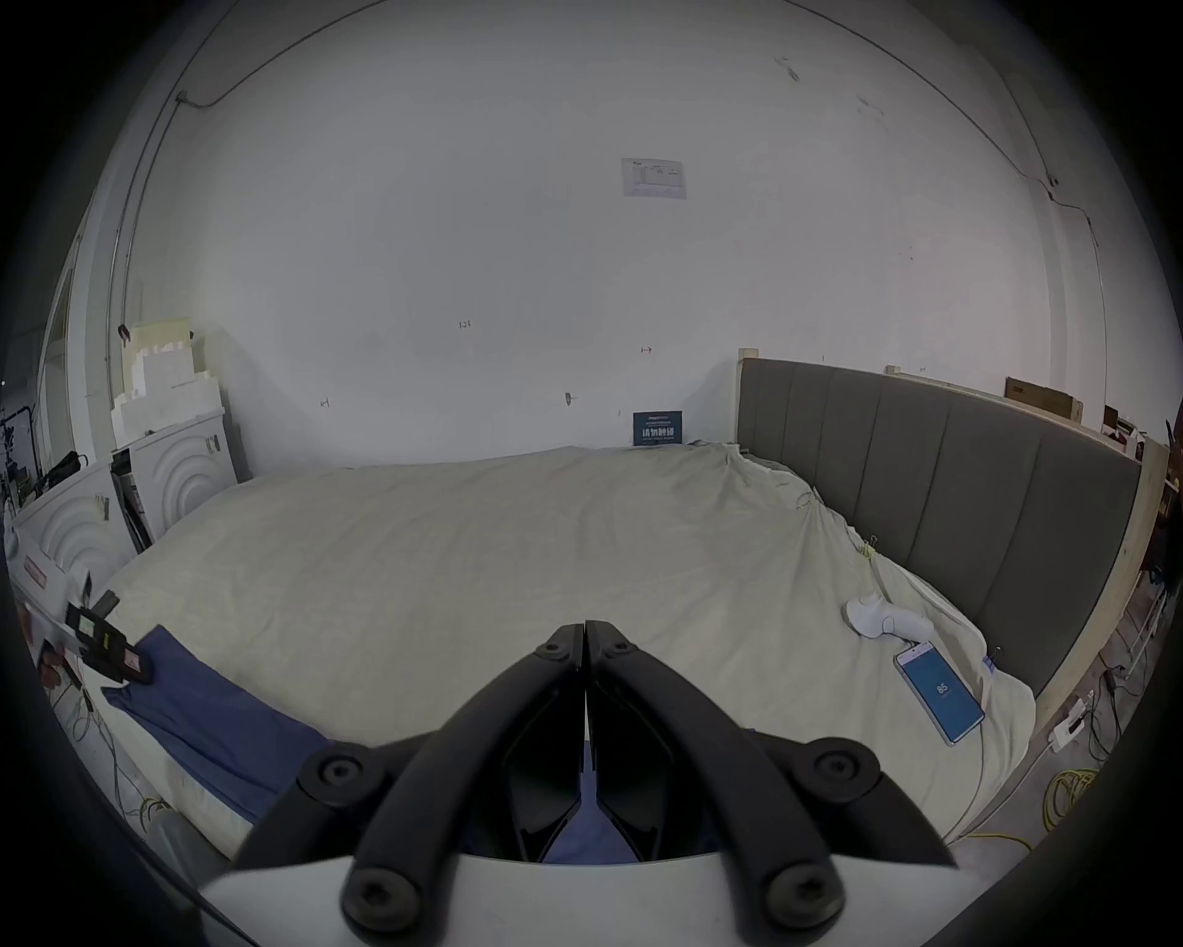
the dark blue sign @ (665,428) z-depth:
48 inches
